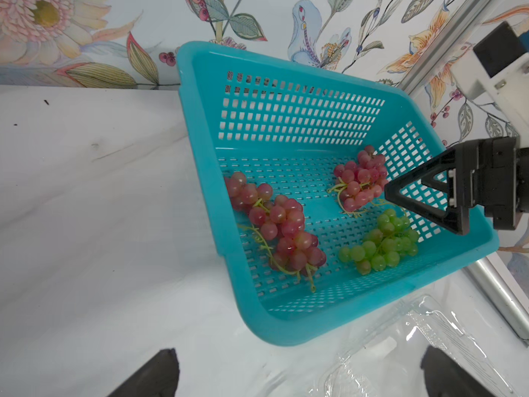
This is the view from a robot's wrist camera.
Distance the end effector must still advance to draw level with the silver cylinder, in inches? Return JSON.
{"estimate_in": 10.8}
How far should you strafe to line up with the teal basket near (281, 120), in inches? Return JSON. Use signs: + is left.
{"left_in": 1.1}
Lateral shift needed to align the end effector with the silver cylinder, in inches? Return JSON. Use signs: + is left.
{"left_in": -11.7}
Along the approach direction, how far is the teal basket past the fingertips, in inches? Return JSON.
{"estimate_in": 11.3}
